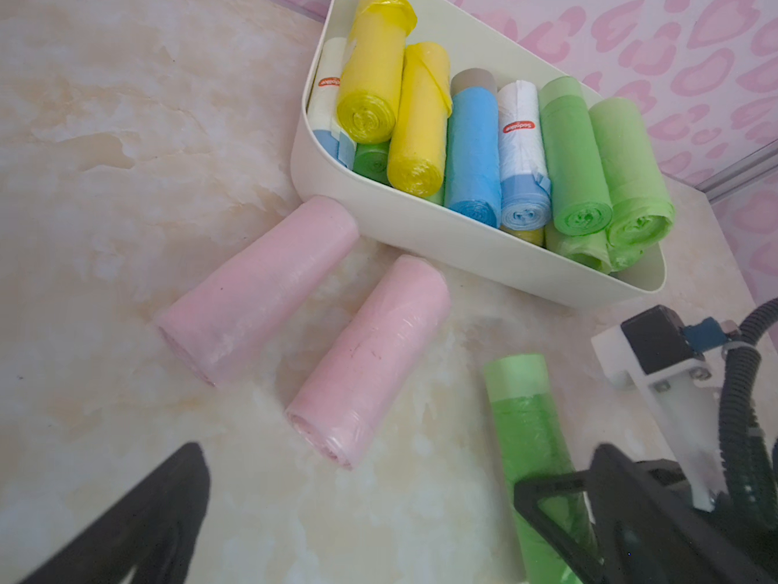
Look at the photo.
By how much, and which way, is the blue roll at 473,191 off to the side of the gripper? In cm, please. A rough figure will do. Right by 6 cm.
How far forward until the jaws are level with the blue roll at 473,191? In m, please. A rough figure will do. 0.21 m.
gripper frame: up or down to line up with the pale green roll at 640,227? Down.
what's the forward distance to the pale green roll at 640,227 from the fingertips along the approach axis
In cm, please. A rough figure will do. 24 cm.
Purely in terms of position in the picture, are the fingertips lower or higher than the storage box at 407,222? Lower.
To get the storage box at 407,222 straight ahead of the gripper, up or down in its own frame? Down.
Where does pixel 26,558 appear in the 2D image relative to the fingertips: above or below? Below.
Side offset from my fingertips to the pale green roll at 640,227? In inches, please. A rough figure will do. Right by 8 in.
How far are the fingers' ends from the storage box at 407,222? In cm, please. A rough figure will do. 20 cm.
